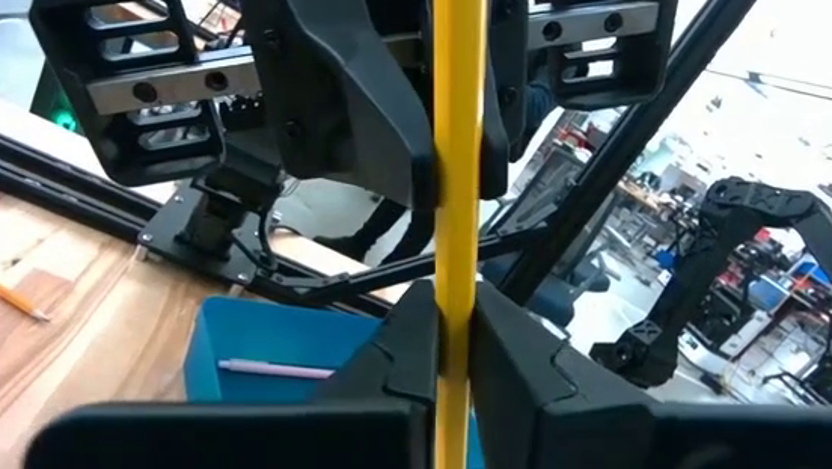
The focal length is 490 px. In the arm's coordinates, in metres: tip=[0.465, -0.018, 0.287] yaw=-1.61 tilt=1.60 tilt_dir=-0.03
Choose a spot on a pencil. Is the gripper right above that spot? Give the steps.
Pencil: pixel (8, 294)
Where the gripper would land: below the image
Gap right in the image: about -0.236 m
Gap up in the image: about 0.259 m
Image right, in the arm's axes = (cos(yaw), sin(yaw)) = (cos(-1.61), sin(-1.61)) = (-0.039, -0.999)
Image up, in the arm's axes = (-sin(yaw), cos(yaw)) = (0.999, -0.039)
Move = gap right * image right + gap up * image up = -0.236 * (-0.039, -0.999) + 0.259 * (0.999, -0.039) = (0.268, 0.226) m
Target = tip + move = (0.465, -0.018) + (0.268, 0.226) = (0.733, 0.208) m
Distance to move = sqrt(0.268^2 + 0.226^2) = 0.351 m
Lined up (within 0.02 m)? 0.351 >= 0.02, so no
